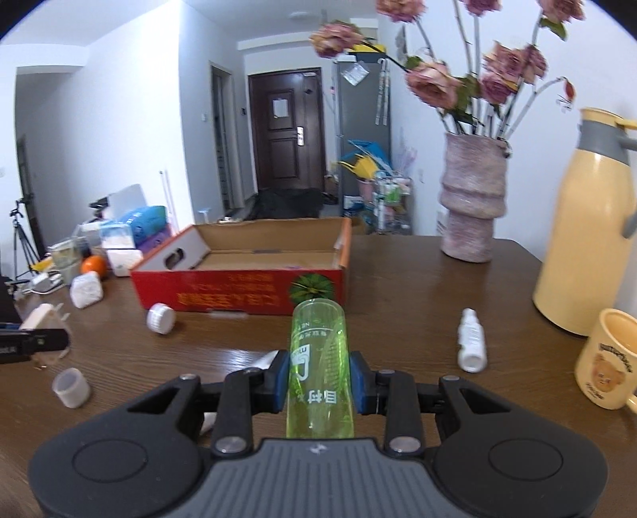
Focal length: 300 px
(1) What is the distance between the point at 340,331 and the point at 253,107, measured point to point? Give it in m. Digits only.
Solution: 4.96
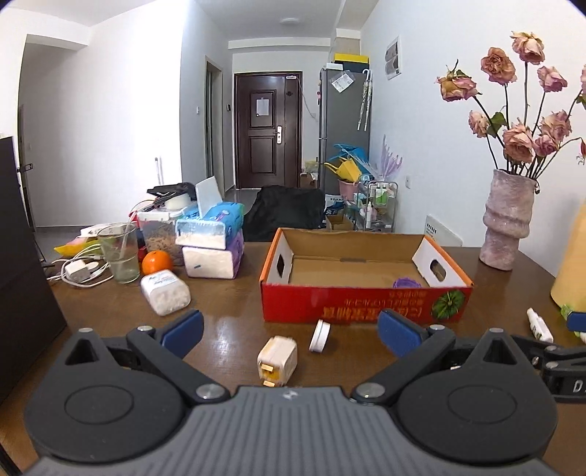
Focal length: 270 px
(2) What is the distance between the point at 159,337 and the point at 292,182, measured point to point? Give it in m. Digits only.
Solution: 4.81
